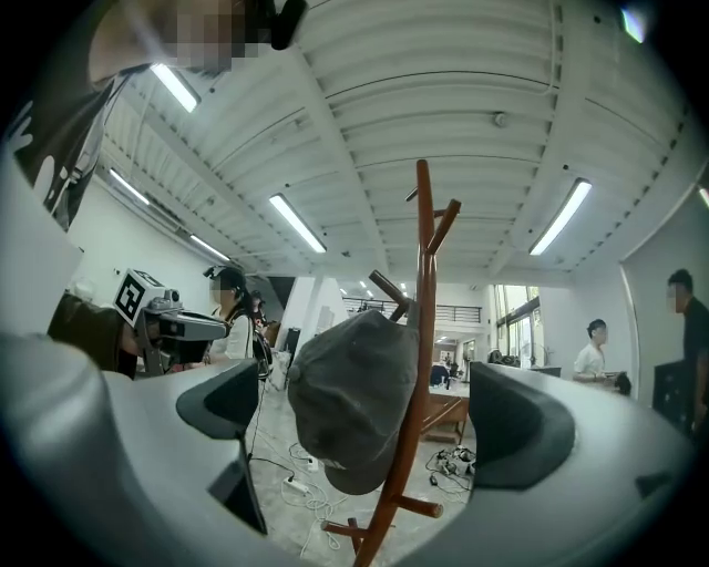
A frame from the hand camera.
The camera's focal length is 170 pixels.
Let me know the depth of pixel (456,302).

~5.49 meters

whether the spot at pixel (349,404) is farther from the viewer than pixel (311,196)
True or false?

False

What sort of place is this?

A large indoor workshop or lab

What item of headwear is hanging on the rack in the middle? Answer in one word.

Cap

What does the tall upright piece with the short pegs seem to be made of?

It seems to be made of reddish-brown polished wood.

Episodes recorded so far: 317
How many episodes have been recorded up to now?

So far, 317 episodes have been recorded.

